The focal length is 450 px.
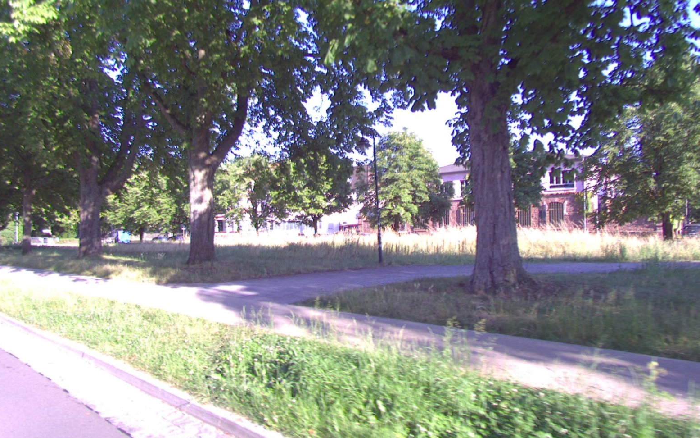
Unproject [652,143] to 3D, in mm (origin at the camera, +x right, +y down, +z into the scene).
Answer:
(17562, -4233, 26444)

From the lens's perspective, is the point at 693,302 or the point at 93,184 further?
the point at 93,184

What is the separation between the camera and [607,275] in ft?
30.6

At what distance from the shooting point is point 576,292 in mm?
7050

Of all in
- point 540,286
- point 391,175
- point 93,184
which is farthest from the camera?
point 391,175

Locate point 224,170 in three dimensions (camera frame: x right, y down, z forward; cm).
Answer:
(-509, -191, 1819)

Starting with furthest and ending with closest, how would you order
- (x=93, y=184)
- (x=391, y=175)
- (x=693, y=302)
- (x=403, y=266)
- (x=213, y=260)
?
1. (x=391, y=175)
2. (x=93, y=184)
3. (x=213, y=260)
4. (x=403, y=266)
5. (x=693, y=302)

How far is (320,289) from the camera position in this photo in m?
9.98

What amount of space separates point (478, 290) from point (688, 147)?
23.0 m

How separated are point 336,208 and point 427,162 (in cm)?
1055

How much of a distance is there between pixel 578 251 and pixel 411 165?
69.1 feet

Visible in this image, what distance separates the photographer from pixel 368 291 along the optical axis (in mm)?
8575

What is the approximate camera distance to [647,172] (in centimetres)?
2992

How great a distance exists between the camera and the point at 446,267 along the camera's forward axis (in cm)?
1256

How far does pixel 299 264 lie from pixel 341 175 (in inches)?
150

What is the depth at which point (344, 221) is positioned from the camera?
7174 centimetres

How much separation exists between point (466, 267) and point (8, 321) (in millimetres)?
10242

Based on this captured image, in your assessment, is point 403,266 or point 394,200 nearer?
point 403,266

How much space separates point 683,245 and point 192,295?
15.8 m

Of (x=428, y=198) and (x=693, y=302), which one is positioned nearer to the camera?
(x=693, y=302)

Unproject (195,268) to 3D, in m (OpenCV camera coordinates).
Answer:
(-4.80, 1.48, 13.83)

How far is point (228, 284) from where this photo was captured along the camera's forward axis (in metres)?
11.5

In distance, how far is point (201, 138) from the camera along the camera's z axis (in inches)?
573
